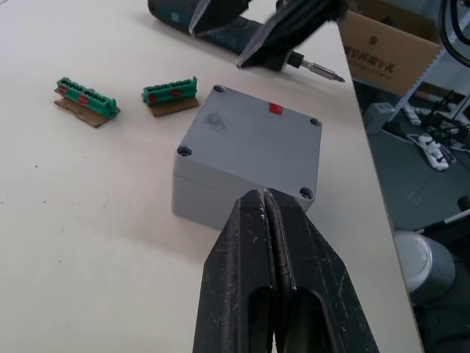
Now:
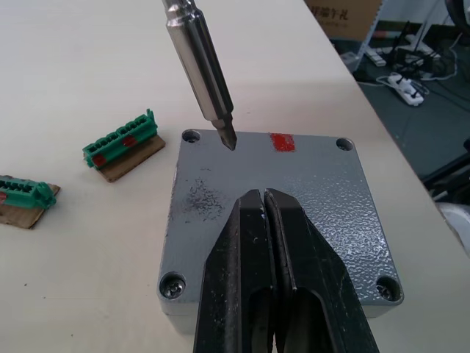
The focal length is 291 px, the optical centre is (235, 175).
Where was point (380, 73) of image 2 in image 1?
[413, 131]
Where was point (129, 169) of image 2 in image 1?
[169, 112]
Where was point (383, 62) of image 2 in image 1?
[418, 122]
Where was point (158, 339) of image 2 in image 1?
[159, 211]
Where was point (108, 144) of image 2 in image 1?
[161, 90]
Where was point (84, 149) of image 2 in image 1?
[144, 88]
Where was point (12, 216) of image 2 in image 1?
[86, 116]
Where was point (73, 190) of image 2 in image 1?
[128, 114]
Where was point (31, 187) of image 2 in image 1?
[105, 100]
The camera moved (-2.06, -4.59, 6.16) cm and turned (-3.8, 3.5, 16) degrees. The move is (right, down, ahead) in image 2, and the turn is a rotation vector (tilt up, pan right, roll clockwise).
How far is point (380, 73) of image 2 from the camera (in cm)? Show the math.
In image 1: (413, 131)
Lens distortion: small
With the camera's turn undone = (413, 131) rotated by (3.8, -3.5, -16) degrees = (371, 69)
Shift in x = 371 - 380 = -9 px, too small to triangulate
Estimated depth ≈ 152.3 cm
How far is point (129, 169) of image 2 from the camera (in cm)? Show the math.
In image 1: (169, 112)
Lens distortion: small
With the camera's turn undone = (169, 112) rotated by (3.8, -3.5, -16) degrees = (131, 114)
Shift in y = 114 - 169 = -55 px
Pixels from centre = 114 - 175 = -61 px
Depth = (focal length · move down - pixels from centre · move ahead) / shift = (291 · (-4.59) - (-61) · 6.16) / (-55) = (-1335.69 - (-375.76)) / (-55) = -959.93 / (-55) = 17.5 cm
